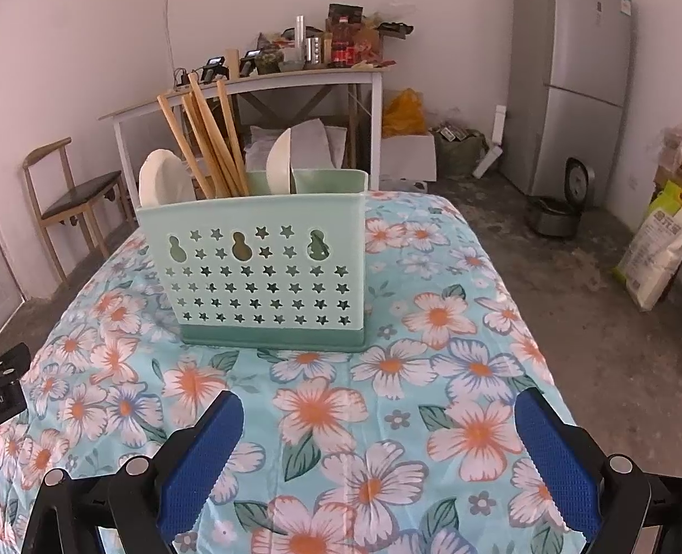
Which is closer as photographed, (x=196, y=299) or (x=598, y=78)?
(x=196, y=299)

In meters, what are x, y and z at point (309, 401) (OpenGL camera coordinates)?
(-0.025, -0.093, -0.243)

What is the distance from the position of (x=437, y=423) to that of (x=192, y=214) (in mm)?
234

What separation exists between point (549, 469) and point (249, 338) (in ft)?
0.872

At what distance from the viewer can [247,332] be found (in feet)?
0.959

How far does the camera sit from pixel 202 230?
23.8 centimetres

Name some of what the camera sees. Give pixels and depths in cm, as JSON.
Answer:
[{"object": "rice sack", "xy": [662, 243], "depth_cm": 86.6}, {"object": "grey fridge", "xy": [570, 78], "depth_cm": 132.7}, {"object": "floral tablecloth", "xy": [371, 462], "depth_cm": 20.0}, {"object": "pale green utensil caddy", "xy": [262, 270], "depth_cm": 25.4}, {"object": "white spoon", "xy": [162, 180], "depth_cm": 24.9}]

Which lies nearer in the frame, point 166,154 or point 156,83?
point 166,154

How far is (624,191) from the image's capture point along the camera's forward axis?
5.033ft

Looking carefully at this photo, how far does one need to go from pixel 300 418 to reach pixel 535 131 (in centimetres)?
204.7

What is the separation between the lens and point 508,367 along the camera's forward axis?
24.3cm

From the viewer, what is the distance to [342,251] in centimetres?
23.7

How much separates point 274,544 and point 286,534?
0.034 ft

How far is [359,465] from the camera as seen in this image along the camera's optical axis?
0.199 meters

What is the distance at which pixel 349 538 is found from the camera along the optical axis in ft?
0.513

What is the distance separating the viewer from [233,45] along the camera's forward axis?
1911 millimetres

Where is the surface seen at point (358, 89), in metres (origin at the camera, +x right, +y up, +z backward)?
(0.076, 1.135, -1.819)

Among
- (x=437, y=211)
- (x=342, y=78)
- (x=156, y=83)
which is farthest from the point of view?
(x=156, y=83)
